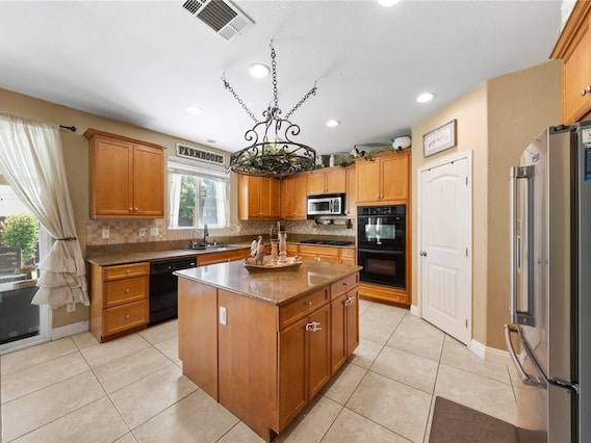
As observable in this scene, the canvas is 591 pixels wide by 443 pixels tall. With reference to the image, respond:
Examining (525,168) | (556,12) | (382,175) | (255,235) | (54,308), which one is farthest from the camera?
(255,235)

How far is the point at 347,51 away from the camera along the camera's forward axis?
6.15ft

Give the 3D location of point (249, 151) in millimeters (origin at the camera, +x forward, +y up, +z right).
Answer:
(1832, 547, -360)

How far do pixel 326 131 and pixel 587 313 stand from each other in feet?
10.9

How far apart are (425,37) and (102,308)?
3.94 metres

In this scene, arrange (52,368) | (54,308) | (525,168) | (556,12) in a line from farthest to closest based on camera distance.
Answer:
1. (54,308)
2. (52,368)
3. (556,12)
4. (525,168)

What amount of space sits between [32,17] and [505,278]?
13.8 feet

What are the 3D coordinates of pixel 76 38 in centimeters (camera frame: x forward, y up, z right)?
(173, 134, -160)

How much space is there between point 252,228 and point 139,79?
129 inches

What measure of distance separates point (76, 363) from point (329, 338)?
2.42 metres

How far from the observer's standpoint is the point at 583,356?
0.87m

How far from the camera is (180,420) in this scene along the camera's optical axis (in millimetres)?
1600

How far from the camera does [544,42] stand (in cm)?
176

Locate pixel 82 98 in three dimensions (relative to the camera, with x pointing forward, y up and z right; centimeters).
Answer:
(258, 135, -232)

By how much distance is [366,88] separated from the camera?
243 centimetres

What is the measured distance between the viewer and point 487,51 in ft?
6.11

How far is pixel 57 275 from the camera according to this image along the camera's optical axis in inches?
103

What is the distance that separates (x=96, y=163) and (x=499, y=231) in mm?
4405

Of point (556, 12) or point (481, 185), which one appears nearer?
point (556, 12)

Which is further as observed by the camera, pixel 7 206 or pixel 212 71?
pixel 7 206

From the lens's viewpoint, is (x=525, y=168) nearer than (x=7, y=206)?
Yes

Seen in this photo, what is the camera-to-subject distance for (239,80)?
225 centimetres

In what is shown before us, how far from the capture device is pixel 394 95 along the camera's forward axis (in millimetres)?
2549
